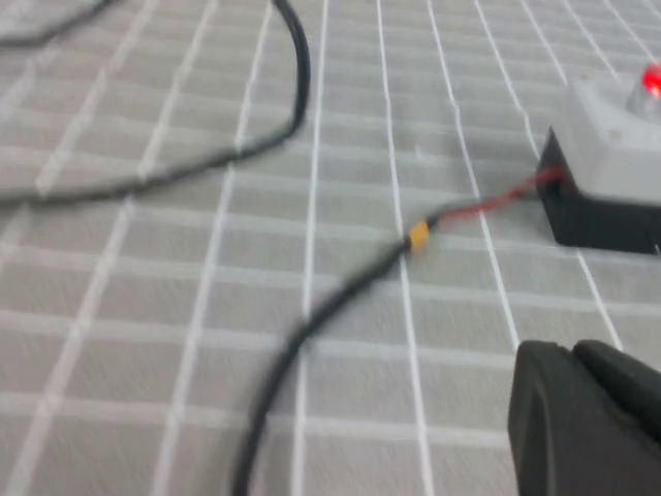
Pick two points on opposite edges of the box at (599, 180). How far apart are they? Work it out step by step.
Real size ≈ 9.0 cm
Endpoints: (599, 81), (599, 248)
Apparent size = 248 − 81 = 167 px
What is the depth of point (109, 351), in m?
0.27
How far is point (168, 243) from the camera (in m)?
0.32
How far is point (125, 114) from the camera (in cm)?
40.3
